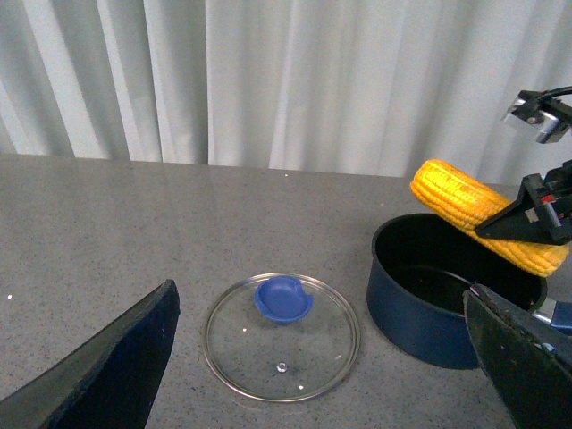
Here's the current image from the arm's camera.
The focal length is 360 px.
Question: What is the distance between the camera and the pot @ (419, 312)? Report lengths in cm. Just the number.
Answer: 32.7

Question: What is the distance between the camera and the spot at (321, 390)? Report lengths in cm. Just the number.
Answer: 33.1

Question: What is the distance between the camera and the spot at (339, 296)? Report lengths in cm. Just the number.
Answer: 43.3

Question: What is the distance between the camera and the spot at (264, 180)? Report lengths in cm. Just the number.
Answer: 70.9

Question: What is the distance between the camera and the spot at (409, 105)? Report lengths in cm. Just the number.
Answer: 64.7

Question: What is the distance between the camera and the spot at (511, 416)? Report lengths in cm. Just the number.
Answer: 8.2

